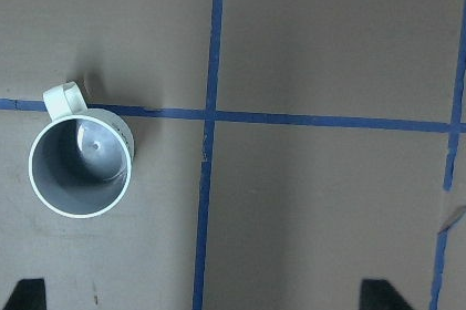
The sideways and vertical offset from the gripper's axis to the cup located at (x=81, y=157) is 9.2cm left and 3.2cm down.
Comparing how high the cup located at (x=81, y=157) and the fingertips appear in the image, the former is higher.
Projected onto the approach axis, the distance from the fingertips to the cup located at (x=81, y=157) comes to 34.5cm.
